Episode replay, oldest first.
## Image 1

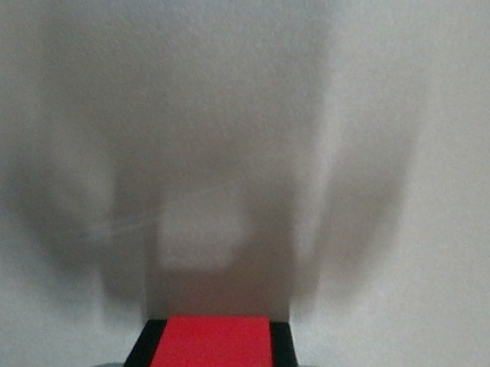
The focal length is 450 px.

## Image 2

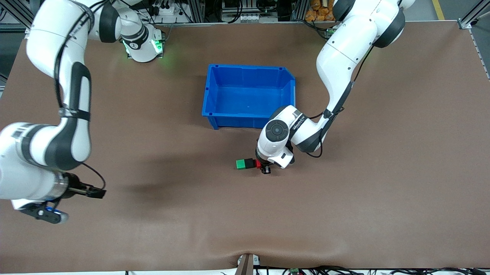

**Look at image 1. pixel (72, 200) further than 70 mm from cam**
Yes.

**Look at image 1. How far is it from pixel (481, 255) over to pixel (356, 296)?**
46 mm.

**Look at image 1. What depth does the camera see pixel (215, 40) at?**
137 mm.

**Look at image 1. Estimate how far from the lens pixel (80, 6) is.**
134 mm.

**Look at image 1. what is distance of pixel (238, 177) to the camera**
146 mm.

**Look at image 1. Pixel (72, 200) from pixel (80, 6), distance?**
61 mm.

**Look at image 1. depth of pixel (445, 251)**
152 mm.

